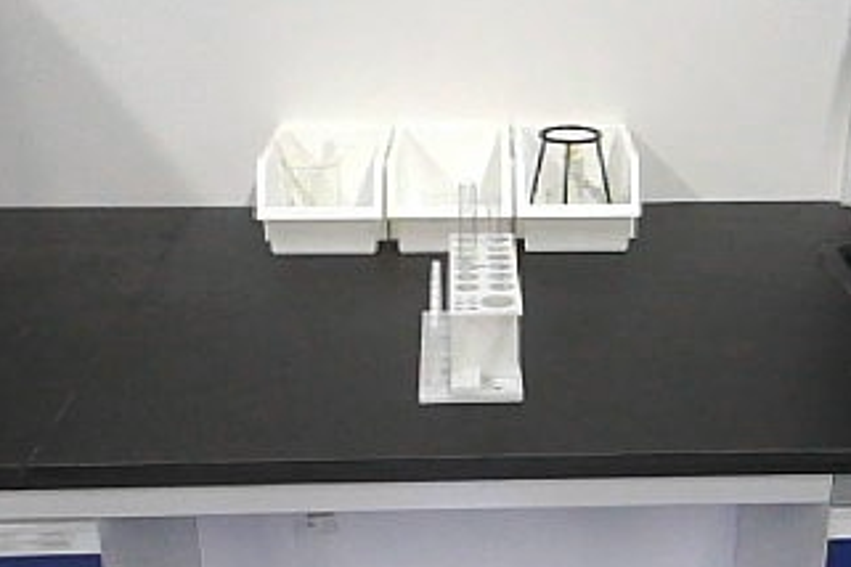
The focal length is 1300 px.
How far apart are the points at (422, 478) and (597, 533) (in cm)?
47.5
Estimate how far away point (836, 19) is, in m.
1.724
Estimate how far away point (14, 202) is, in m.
1.796
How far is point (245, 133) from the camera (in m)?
1.760
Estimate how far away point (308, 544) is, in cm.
159.5
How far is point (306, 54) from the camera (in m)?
1.717
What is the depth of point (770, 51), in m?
1.732
